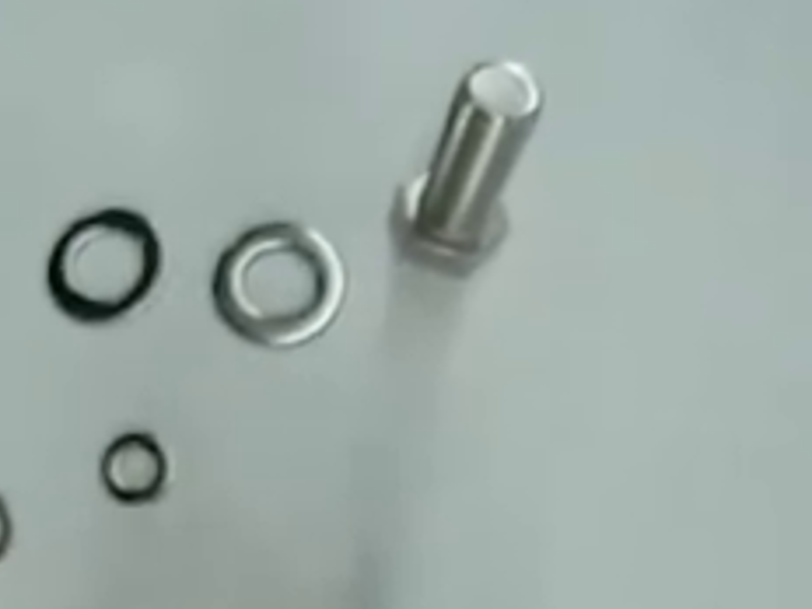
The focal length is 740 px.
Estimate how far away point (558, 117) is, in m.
0.223
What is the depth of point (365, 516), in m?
0.188
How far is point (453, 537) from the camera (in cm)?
18.9
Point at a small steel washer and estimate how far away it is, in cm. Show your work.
Location: (267, 239)
Edges: (215, 283), (344, 283)
Size in the image = 344 − 215 = 129 px
Actual size ≈ 3.6 cm
Depth = focal length × actual size / size in the image = 740 × 3.6 / 129 = 20.7 cm
